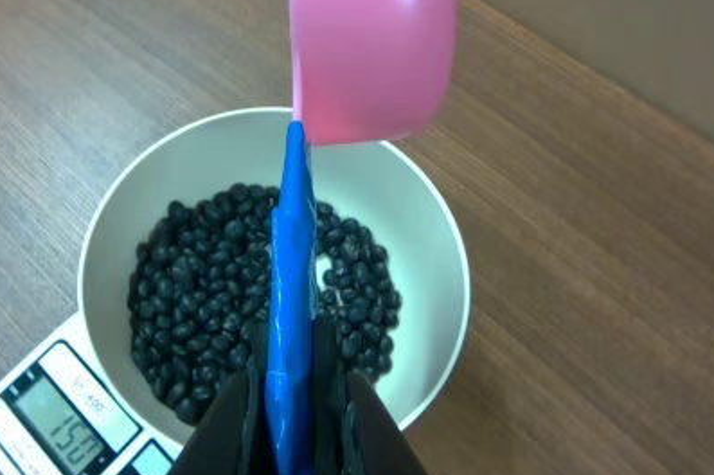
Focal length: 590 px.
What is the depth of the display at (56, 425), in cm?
31.1
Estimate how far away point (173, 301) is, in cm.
27.9
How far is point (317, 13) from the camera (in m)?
0.107
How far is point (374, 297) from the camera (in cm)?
30.2
